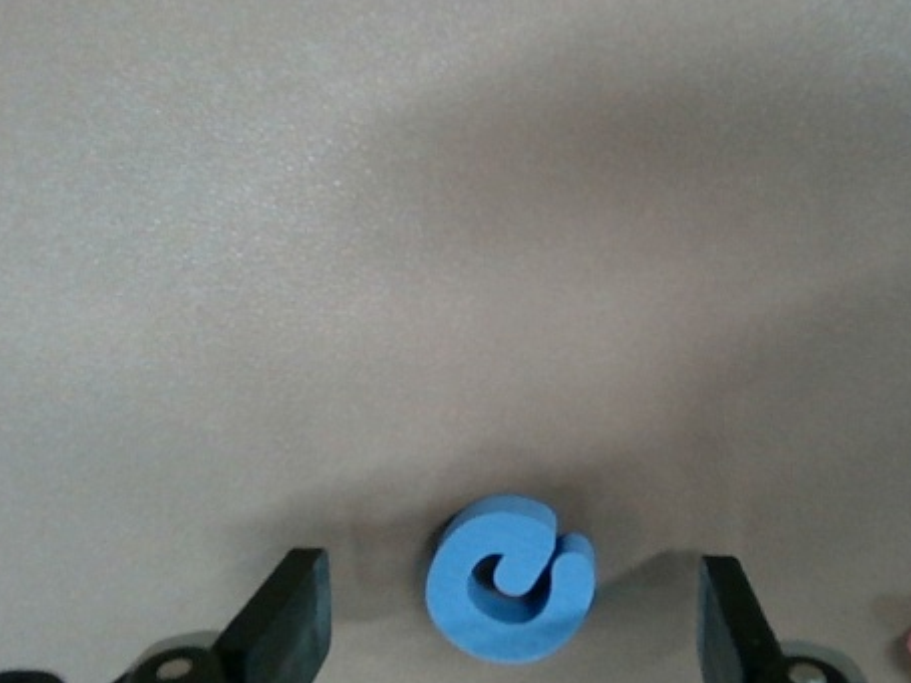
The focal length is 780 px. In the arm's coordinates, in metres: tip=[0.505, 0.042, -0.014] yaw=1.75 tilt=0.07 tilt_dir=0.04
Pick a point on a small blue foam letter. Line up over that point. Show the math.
Small blue foam letter: pixel (512, 579)
Spot straight below the gripper: (513, 604)
Offset right in the image ≈ 0.000 m
Offset up in the image ≈ 0.013 m
Image right, in the arm's axes = (cos(yaw), sin(yaw)) = (cos(1.75), sin(1.75)) = (-0.178, 0.984)
Image up, in the arm's axes = (-sin(yaw), cos(yaw)) = (-0.984, -0.178)
Move = offset right × image right + offset up × image up = 0.000 × (-0.178, 0.984) + 0.013 × (-0.984, -0.178) = (-0.013, -0.002) m
New position = tip + move = (0.505, 0.042) + (-0.013, -0.002) = (0.492, 0.040) m
Length of the move = √((-0.013)² + (-0.002)²) = 0.013 m
Lined up before the move (within 0.02 m)? 0.013 < 0.02, so yes
